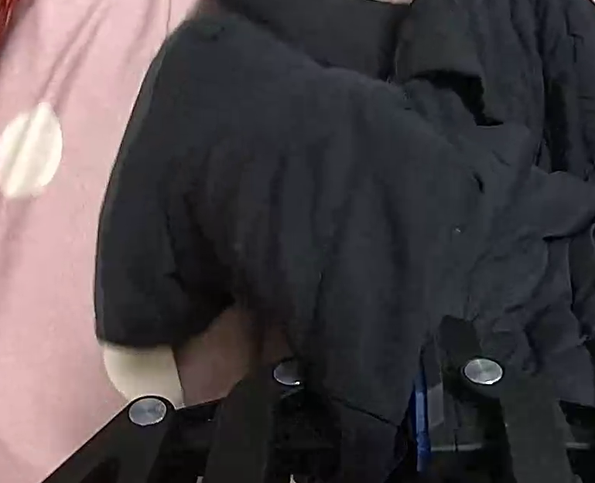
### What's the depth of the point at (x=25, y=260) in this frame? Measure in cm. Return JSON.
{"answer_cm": 34.8}

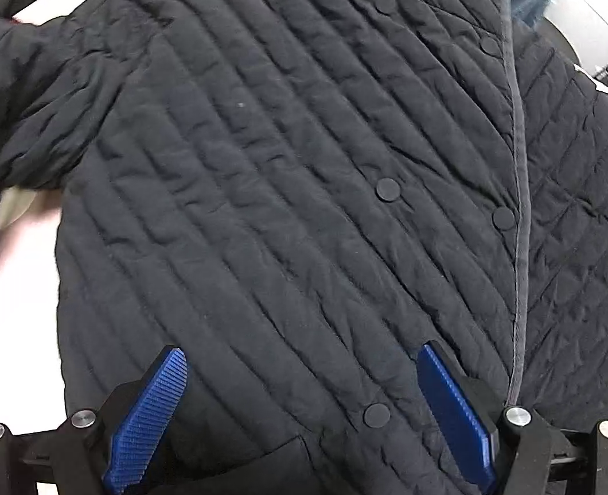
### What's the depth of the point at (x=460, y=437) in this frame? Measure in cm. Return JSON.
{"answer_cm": 7.4}

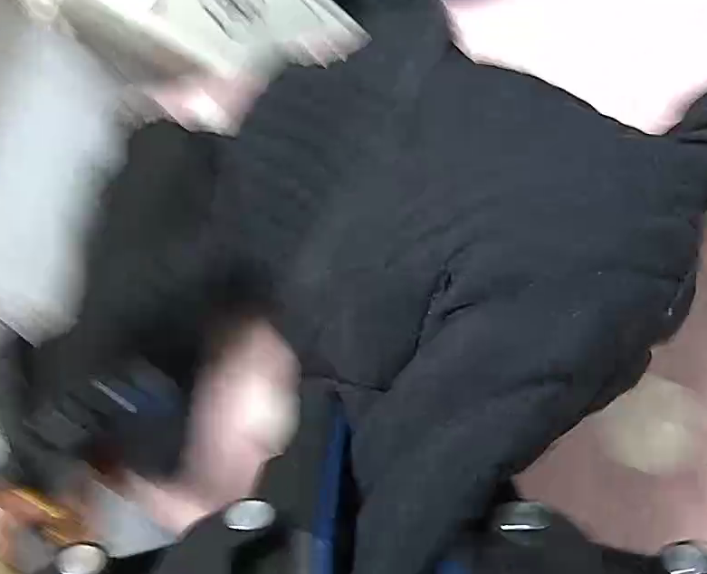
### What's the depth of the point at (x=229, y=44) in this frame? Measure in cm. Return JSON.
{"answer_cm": 129.5}

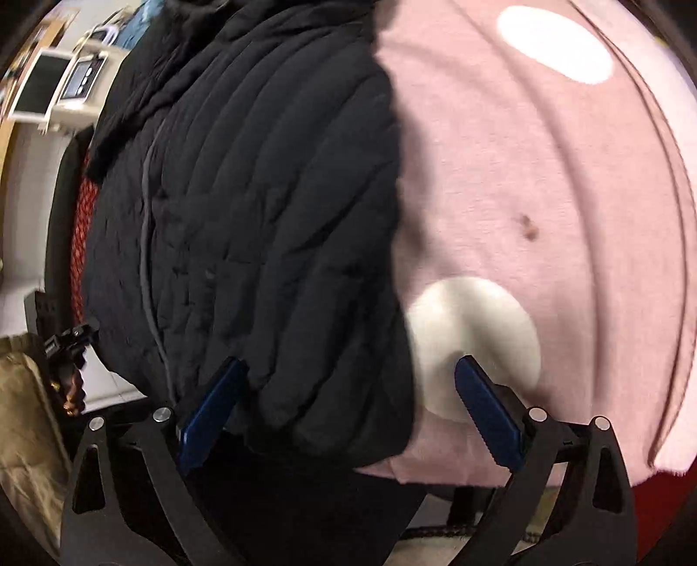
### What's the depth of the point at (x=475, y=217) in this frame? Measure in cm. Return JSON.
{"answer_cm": 9.8}

